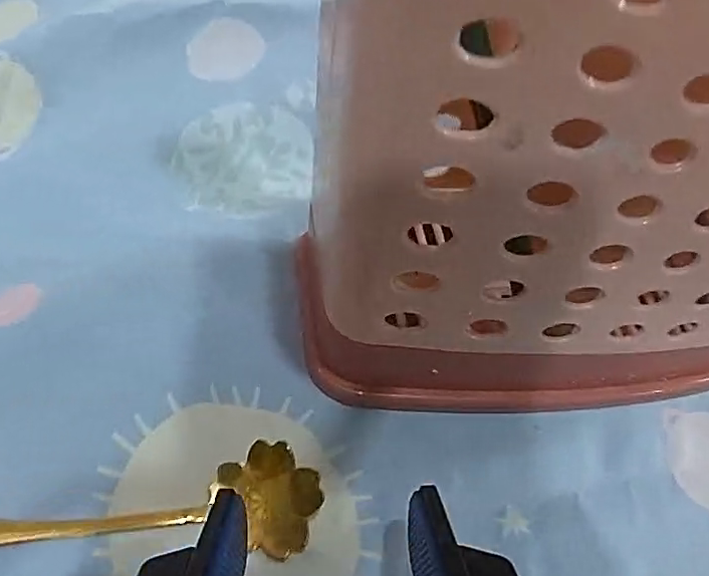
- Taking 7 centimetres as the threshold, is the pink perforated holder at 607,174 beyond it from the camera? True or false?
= True.
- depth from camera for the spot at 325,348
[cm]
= 16
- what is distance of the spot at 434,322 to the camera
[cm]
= 14
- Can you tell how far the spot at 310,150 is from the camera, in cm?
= 21
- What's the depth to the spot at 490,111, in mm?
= 95
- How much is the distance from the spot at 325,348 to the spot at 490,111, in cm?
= 8
